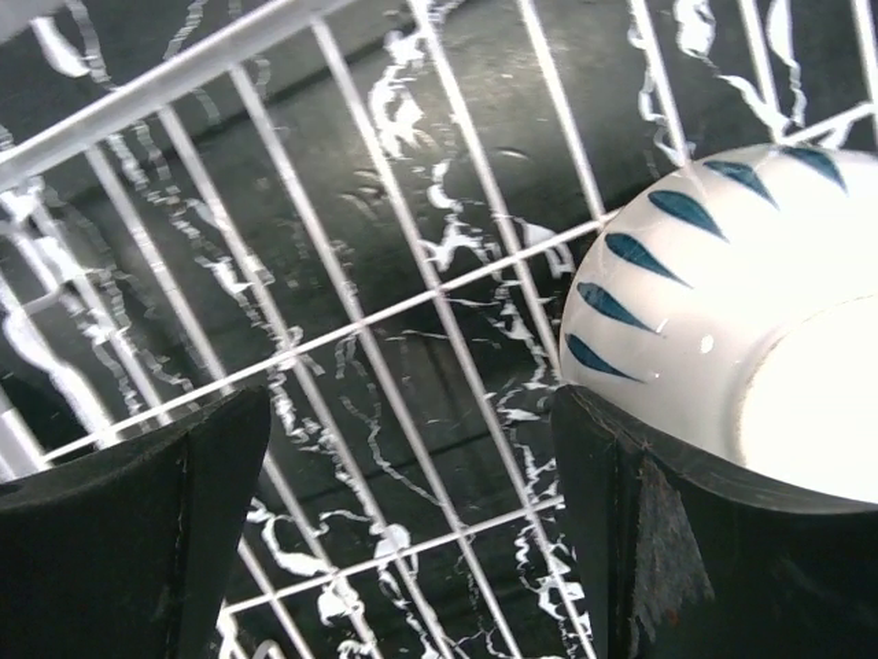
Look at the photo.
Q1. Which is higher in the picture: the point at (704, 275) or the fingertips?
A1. the point at (704, 275)

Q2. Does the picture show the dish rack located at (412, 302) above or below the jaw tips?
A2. above

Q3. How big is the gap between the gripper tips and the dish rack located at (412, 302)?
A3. 71 mm

